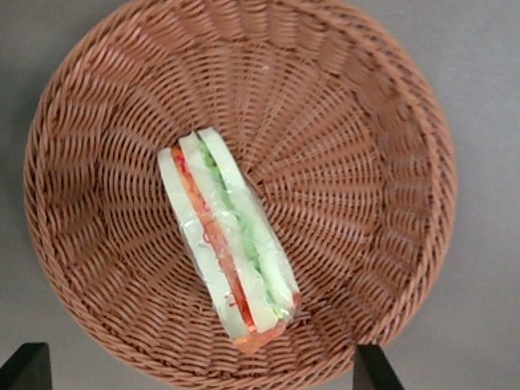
Operator: Which sideways direction should the gripper take to line up with the basket seen at (374, 127)?
[A] right
[B] left
Robot: [A] right
Operator: Is the basket seen at (374, 127) to the left or right of the sandwich in the image?
[A] right
[B] left
Robot: [A] right
Operator: Will moving the gripper forward by 50 centimeters overshoot the basket seen at (374, 127) at the fingertips?
[A] No
[B] Yes
Robot: [B] Yes
Operator: Assess: does a 30 centimeters forward motion of the gripper leave the fingertips short of the sandwich?
[A] No
[B] Yes
Robot: [A] No
Operator: Toward the sandwich in the image: is the basket seen at (374, 127) moved up or down?
[A] up
[B] down
Robot: [B] down
